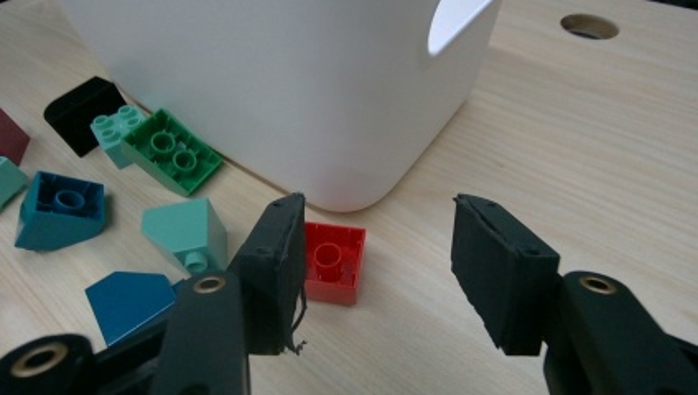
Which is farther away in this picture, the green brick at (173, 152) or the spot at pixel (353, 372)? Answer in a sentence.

Between the green brick at (173, 152) and the spot at pixel (353, 372), the object deeper in the scene is the green brick at (173, 152).

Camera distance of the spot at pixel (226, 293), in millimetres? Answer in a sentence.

From where the picture was taken, the spot at pixel (226, 293) is about 64 mm away.

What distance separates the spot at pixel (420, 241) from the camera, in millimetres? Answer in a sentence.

The depth of the spot at pixel (420, 241) is 194 mm.

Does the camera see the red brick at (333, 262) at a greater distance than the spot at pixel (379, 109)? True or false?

True

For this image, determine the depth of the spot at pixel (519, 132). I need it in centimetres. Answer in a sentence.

Measured from the camera, the spot at pixel (519, 132) is 24.4 cm away.

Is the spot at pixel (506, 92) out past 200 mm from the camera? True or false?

True

